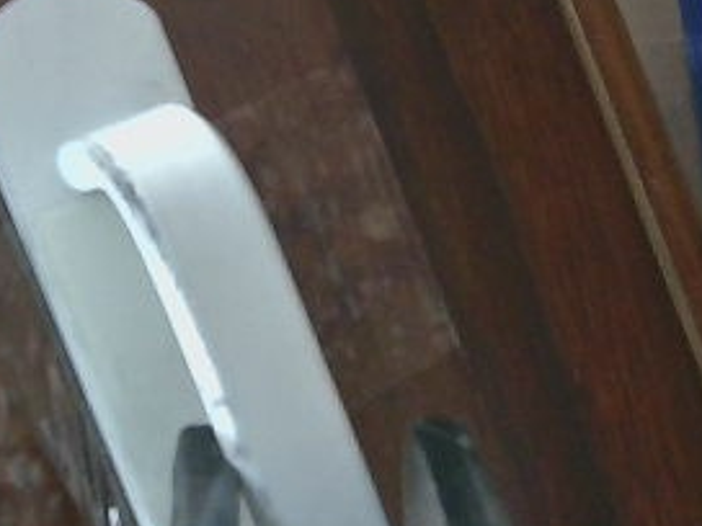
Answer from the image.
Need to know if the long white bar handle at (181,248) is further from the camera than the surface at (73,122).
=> no
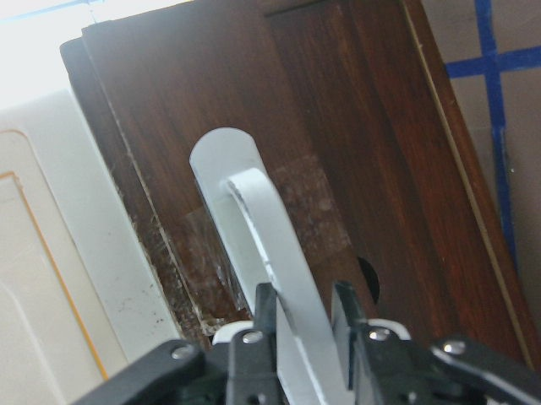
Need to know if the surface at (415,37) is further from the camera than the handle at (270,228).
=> yes
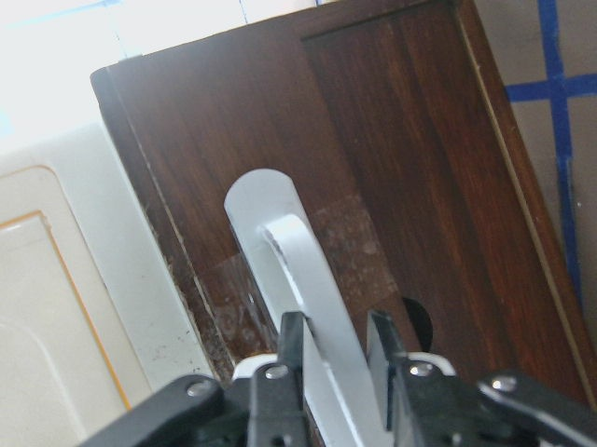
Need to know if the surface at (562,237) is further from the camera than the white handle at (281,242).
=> yes
